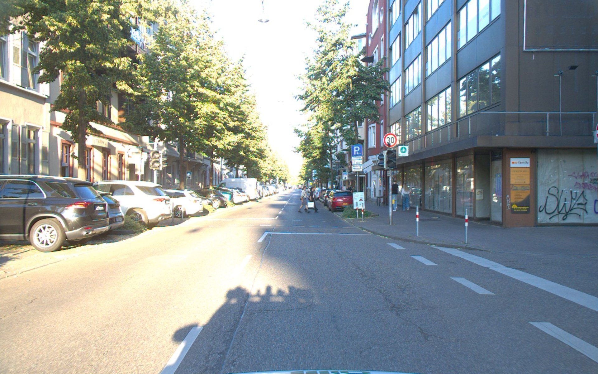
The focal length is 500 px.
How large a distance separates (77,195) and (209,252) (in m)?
3.67

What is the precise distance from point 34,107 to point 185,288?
1978 centimetres

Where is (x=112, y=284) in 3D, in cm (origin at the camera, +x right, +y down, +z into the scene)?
(-302, 152, 796)

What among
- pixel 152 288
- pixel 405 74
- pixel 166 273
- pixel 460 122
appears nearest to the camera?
pixel 152 288

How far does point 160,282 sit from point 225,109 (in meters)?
26.2

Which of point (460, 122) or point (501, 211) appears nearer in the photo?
point (501, 211)

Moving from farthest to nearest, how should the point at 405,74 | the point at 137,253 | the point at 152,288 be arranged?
the point at 405,74, the point at 137,253, the point at 152,288

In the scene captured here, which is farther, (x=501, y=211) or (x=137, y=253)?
(x=501, y=211)

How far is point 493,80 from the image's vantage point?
781 inches

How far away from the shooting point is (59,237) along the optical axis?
39.7 ft

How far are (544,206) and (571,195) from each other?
1056 mm

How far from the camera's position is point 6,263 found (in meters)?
10.4

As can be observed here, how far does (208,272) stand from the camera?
911 centimetres

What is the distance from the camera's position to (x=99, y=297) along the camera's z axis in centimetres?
700

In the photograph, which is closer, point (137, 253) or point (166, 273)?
point (166, 273)

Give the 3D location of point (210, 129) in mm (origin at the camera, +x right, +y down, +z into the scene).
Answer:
(-6301, -3534, 34005)

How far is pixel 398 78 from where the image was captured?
3837cm

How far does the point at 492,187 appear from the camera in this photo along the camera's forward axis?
1966 centimetres

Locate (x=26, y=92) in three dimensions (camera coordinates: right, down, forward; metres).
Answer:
(-12.51, -3.92, 22.67)

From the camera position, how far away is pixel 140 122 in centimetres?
3092

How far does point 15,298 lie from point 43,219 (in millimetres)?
5343

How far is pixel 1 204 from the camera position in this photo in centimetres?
1212

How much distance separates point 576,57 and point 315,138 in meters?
34.9
